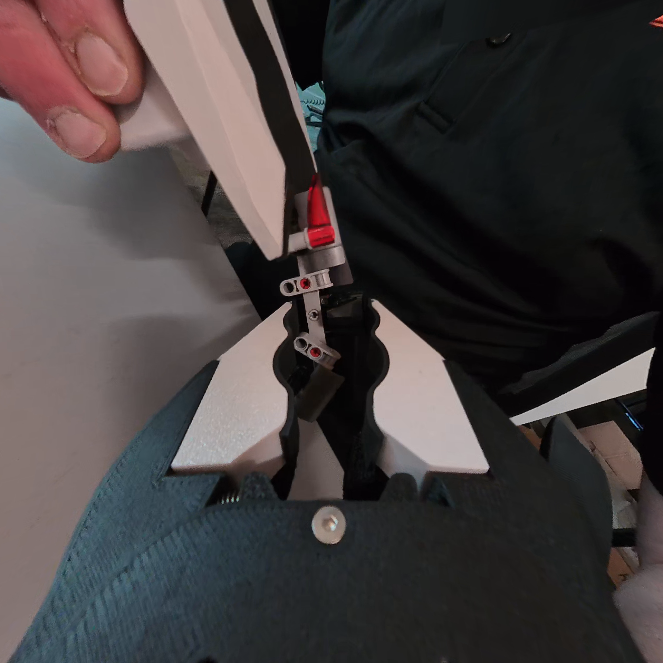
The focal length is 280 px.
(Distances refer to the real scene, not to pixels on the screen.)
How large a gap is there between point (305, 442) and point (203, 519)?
0.505ft

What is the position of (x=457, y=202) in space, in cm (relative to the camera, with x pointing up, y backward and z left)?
(8.7, -18.8, -8.5)

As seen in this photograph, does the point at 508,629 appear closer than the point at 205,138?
Yes

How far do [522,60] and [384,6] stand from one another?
11.8 centimetres

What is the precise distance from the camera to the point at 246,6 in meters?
0.089

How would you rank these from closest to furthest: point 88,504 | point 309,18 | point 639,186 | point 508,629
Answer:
point 508,629
point 88,504
point 639,186
point 309,18

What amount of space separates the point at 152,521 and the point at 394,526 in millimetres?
45

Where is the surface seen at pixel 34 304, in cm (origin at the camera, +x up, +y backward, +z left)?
(1.5, -15.4, 16.5)

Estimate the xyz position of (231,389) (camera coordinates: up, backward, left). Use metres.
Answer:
(-0.017, -0.082, 0.029)

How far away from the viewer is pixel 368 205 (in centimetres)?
21.4

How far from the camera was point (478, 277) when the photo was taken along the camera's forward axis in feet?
0.659

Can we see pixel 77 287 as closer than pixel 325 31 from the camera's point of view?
Yes

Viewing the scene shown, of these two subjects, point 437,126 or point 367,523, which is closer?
point 367,523

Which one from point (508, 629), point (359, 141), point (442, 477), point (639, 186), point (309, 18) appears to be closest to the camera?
point (508, 629)

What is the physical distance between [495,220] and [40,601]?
289mm

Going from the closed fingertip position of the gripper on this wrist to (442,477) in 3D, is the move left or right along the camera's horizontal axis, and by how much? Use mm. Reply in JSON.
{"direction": "right", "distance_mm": 24}

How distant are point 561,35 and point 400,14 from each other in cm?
10.7

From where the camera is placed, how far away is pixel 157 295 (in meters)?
0.196

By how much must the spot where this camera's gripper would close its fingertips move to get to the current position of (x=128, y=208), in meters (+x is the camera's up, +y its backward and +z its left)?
(0.082, -0.069, 0.161)

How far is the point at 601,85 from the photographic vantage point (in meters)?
0.147

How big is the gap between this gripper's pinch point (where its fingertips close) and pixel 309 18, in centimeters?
29.0

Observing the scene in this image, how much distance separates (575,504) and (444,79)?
1.357ft

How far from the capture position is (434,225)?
0.674 feet

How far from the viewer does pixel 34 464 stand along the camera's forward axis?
123 mm

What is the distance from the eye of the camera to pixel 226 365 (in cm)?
9.1

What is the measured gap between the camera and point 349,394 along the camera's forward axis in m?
0.262

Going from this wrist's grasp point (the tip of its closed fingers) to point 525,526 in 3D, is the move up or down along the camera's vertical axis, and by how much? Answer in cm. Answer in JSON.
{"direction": "down", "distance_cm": 5.2}
